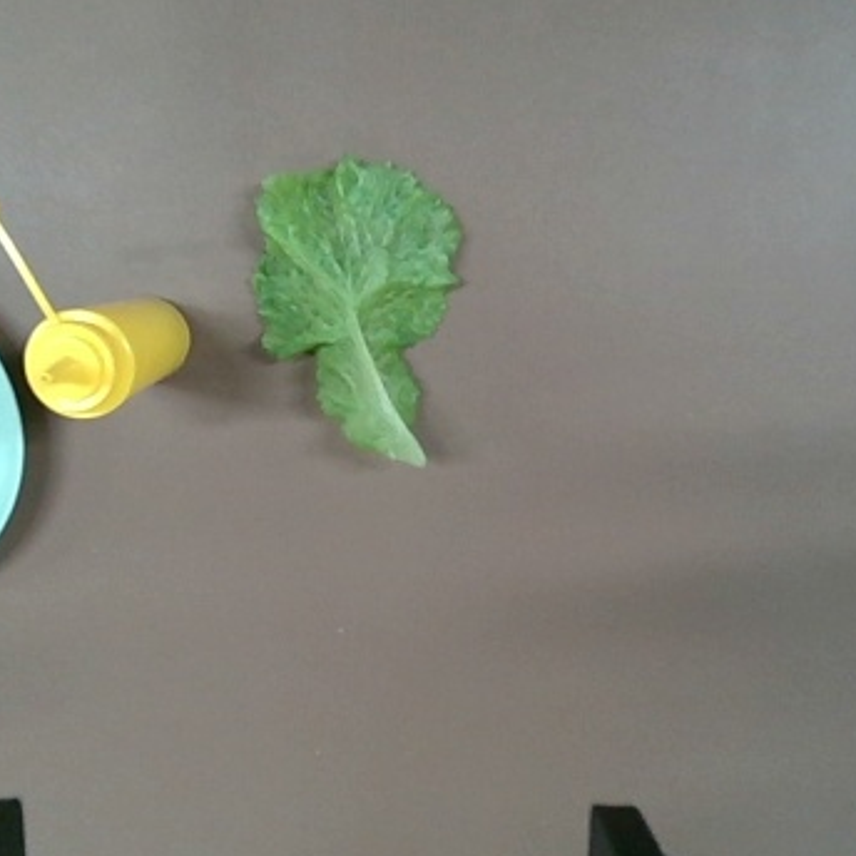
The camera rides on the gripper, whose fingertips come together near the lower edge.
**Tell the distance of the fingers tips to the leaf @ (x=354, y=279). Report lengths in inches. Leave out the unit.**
15.7

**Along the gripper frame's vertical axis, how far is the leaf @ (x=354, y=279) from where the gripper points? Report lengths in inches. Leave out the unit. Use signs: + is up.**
4.9

